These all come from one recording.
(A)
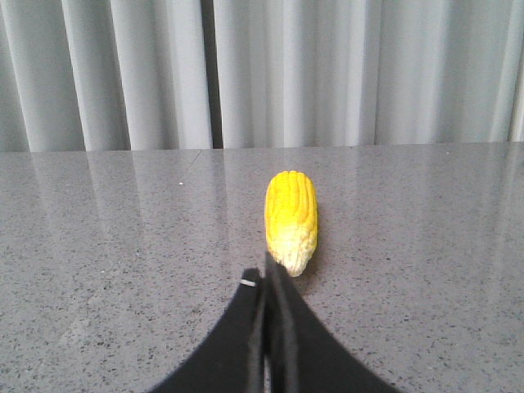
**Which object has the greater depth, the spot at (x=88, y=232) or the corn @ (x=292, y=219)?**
the spot at (x=88, y=232)

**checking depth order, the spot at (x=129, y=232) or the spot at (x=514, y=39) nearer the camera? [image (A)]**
the spot at (x=129, y=232)

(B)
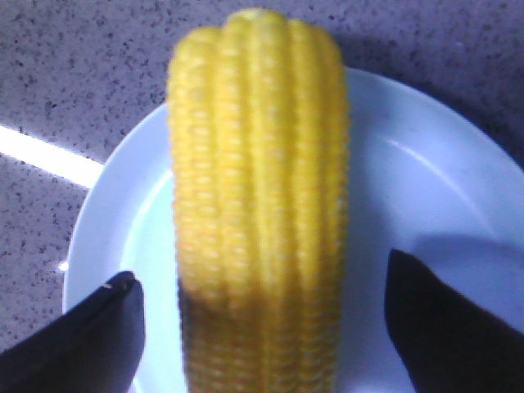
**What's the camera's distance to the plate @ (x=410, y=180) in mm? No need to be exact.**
137 mm

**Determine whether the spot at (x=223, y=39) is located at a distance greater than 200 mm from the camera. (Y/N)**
N

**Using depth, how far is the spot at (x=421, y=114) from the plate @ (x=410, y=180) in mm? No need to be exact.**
24 mm

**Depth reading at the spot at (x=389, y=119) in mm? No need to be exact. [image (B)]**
133 mm

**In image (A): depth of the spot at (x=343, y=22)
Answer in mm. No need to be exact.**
672 mm

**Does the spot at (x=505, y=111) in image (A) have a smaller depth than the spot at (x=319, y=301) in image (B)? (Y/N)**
N

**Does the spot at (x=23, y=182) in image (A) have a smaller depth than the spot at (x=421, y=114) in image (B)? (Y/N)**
N

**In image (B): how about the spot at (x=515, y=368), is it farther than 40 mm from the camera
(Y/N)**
Y

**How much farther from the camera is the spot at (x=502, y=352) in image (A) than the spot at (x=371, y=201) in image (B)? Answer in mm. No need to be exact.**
97 mm

